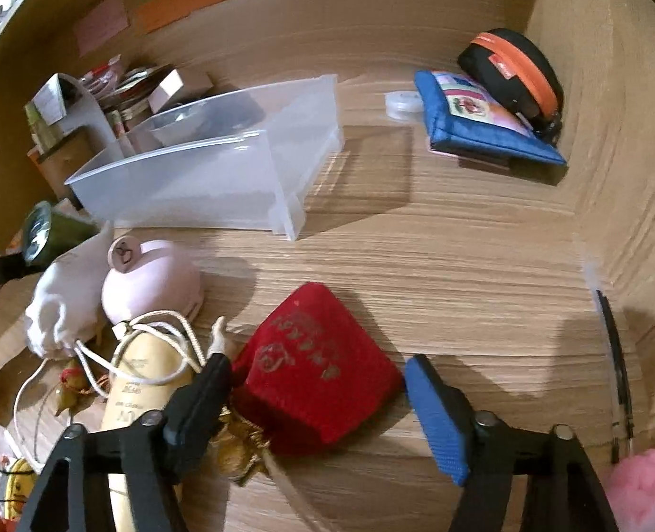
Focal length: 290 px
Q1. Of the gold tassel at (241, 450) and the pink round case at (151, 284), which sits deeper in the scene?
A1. the pink round case

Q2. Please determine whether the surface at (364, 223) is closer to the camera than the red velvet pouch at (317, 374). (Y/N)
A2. N

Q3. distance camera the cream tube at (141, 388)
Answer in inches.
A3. 3.8 in

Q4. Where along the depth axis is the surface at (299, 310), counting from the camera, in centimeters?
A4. 11.9 cm

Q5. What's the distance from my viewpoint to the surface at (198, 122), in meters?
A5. 0.306 m

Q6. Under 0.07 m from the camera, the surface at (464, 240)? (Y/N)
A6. N

